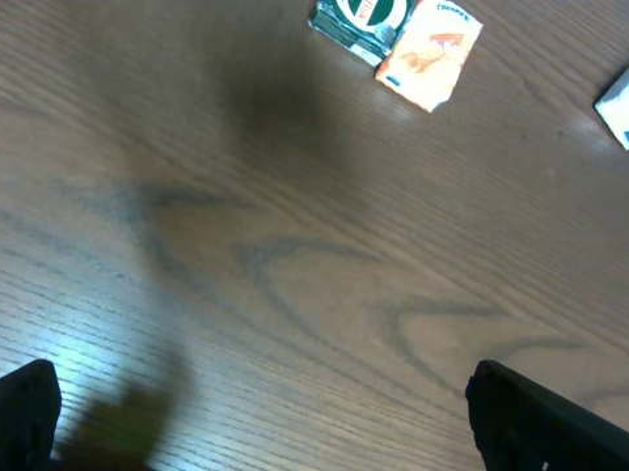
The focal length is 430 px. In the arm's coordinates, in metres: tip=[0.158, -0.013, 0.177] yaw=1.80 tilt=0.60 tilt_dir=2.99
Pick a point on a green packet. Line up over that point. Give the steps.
Green packet: at (359, 21)
Where the gripper would land: (186, 314)
Offset right in the image ~ 0.109 m
Offset up in the image ~ 0.199 m
Image right, in the arm's axes = (cos(yaw), sin(yaw)) = (cos(1.80), sin(1.80)) = (-0.227, 0.974)
Image up, in the arm's axes = (-sin(yaw), cos(yaw)) = (-0.974, -0.227)
Move = offset right * image right + offset up * image up = 0.109 * (-0.227, 0.974) + 0.199 * (-0.974, -0.227) = (-0.219, 0.061) m
New position = tip + move = (0.158, -0.013) + (-0.219, 0.061) = (-0.061, 0.048) m
Length of the move = sqrt((-0.219)**2 + 0.061**2) = 0.227 m
Lined up before the move (within 0.02 m)? 0.227 >= 0.02, so no
